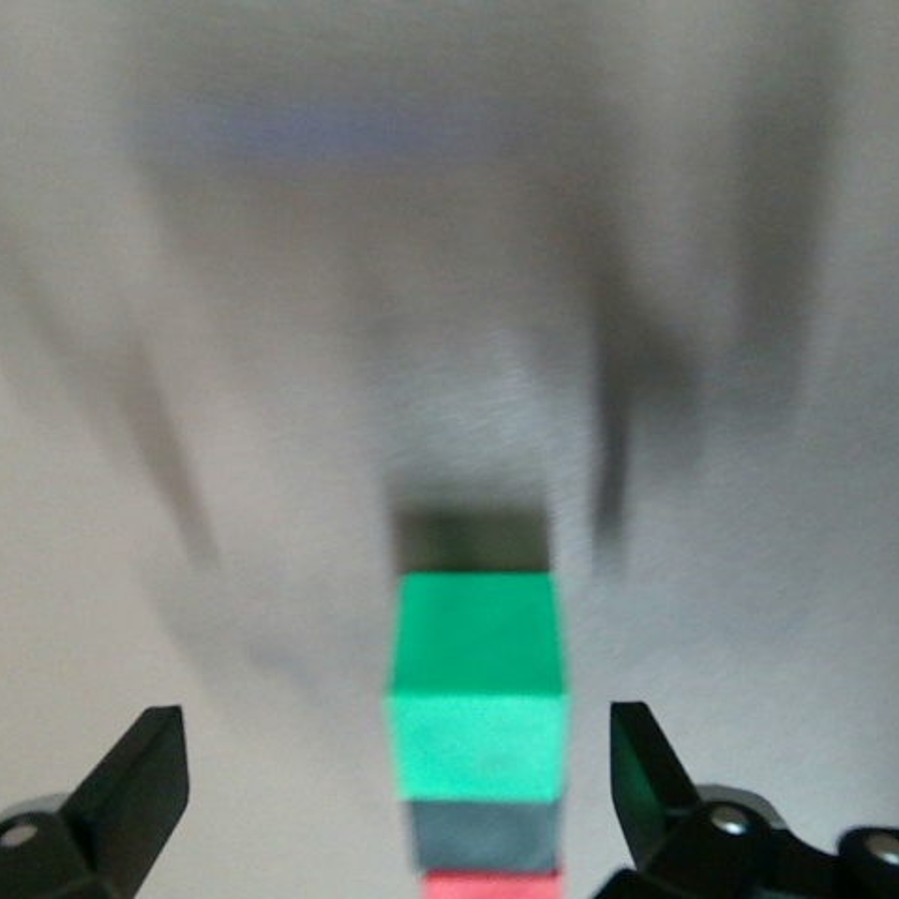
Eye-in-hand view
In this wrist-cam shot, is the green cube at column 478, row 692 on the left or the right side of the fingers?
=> Right.
